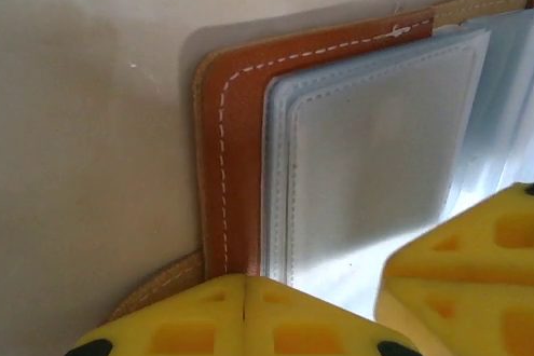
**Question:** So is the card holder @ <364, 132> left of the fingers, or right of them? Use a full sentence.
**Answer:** To bring the tool in line with the card holder @ <364, 132>, nudge it right.

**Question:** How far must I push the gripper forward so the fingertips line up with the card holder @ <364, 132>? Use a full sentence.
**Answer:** Looking down the gripper's axis, the fingertips are behind the card holder @ <364, 132> by 0.5 in.

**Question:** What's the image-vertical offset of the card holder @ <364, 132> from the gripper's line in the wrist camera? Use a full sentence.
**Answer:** In the end effector frame, the vertical misalignment between the approach axis and the card holder @ <364, 132> is 1.3 in up.

